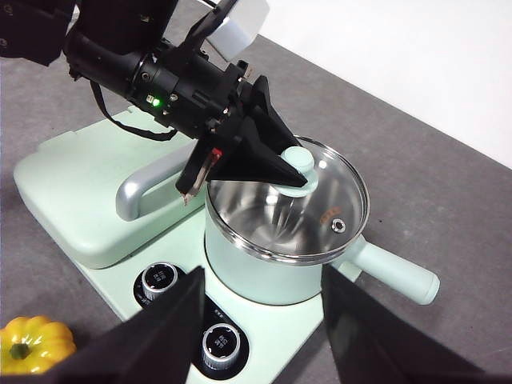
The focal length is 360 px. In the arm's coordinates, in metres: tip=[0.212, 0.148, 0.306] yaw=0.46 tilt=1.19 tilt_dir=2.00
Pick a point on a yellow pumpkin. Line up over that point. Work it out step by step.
Yellow pumpkin: at (36, 343)
Spot straight below the gripper: below the picture
Error right in the picture ≈ -0.176 m
Error up in the picture ≈ 0.067 m
Picture right, in the arm's axes = (cos(yaw), sin(yaw)) = (cos(0.46), sin(0.46)) = (0.896, 0.444)
Picture up, in the arm's axes = (-sin(yaw), cos(yaw)) = (-0.444, 0.896)
Move = error right * picture right + error up * picture up = -0.176 * (0.896, 0.444) + 0.067 * (-0.444, 0.896) = (-0.187, -0.018) m
New position = tip + move = (0.212, 0.148) + (-0.187, -0.018) = (0.025, 0.130) m
Length of the move = sqrt((-0.187)^2 + (-0.018)^2) = 0.188 m
Lined up before the move (within 0.02 m)? 0.188 >= 0.02, so no
